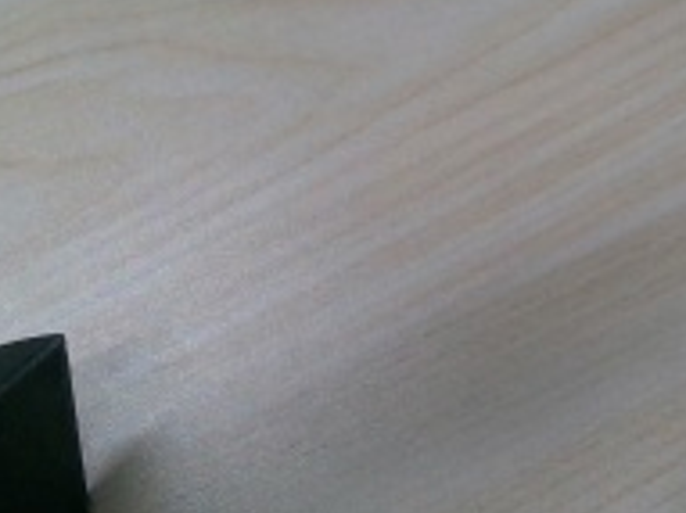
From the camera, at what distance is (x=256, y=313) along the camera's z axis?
15.5 centimetres

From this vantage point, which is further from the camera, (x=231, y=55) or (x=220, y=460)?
(x=231, y=55)

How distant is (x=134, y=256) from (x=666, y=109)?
4.72 inches

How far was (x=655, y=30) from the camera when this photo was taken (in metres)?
0.18

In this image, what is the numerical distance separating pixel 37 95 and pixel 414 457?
0.12 meters

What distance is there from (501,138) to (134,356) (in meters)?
0.09

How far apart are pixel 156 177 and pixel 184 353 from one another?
0.04 metres

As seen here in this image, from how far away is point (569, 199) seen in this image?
0.538 feet

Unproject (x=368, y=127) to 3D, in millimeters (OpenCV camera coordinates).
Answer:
(6, -28, 175)

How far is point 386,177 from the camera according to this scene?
0.552 ft

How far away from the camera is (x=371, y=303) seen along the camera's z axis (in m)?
0.15

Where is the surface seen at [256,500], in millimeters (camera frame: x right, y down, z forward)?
(-15, 44, 139)

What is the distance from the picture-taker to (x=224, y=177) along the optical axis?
0.17m

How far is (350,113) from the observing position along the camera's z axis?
177mm

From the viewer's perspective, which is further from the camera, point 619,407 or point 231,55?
point 231,55

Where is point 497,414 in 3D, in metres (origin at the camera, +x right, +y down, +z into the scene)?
(0.029, 0.030, 0.144)

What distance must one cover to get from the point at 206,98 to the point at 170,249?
0.126 ft

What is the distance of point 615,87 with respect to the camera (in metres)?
0.18

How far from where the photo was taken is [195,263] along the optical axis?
0.16m

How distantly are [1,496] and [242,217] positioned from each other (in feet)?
0.29
